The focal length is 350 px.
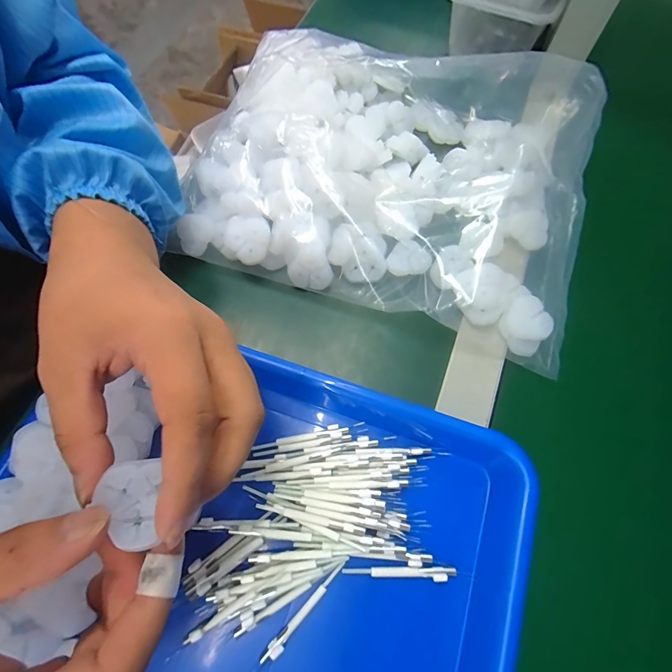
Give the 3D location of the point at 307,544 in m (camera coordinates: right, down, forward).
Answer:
(-0.019, 0.133, 0.220)

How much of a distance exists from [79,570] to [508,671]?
10.48 inches

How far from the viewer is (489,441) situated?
233 mm

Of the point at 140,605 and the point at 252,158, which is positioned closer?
the point at 140,605

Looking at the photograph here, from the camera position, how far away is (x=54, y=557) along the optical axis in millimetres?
121

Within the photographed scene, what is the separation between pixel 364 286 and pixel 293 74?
22.5 centimetres

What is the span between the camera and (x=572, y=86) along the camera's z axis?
35.9 cm

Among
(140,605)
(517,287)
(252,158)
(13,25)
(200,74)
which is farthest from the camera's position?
(200,74)

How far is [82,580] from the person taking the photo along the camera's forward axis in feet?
0.65

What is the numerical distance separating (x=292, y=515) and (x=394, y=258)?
0.713ft

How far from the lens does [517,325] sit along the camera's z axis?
286 millimetres

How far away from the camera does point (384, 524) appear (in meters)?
0.22

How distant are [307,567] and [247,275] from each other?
0.749 ft

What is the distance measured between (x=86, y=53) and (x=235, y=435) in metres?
0.29

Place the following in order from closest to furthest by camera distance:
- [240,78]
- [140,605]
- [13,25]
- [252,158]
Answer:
[140,605] → [13,25] → [252,158] → [240,78]

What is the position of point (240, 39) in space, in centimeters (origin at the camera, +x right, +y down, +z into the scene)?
(-21.0, -64.6, 79.1)

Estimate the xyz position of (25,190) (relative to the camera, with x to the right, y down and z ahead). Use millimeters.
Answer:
(-178, -83, 200)

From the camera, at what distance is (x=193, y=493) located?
0.14m

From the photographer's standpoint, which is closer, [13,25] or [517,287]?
[13,25]

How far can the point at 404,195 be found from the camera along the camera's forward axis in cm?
29.8

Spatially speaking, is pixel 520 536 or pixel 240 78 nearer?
pixel 520 536

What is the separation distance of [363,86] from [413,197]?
6.78 inches

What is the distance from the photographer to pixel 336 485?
0.23 meters
